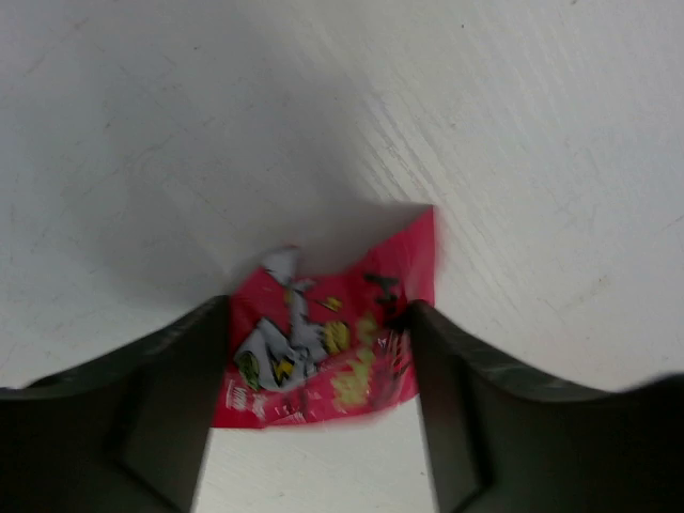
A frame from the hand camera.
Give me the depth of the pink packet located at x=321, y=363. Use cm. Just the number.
13.3
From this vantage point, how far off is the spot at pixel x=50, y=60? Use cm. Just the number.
10.7
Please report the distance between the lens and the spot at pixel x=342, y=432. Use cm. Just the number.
19.5
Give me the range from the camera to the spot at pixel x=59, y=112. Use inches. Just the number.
4.4
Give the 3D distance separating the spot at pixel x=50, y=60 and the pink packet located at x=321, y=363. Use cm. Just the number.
11.2
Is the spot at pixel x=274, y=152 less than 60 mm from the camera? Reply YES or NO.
NO.
